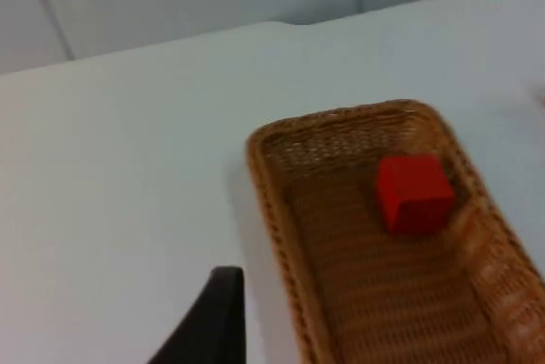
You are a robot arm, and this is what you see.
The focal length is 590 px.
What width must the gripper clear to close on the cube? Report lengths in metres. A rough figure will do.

0.07

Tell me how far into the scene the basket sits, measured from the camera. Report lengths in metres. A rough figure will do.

0.52

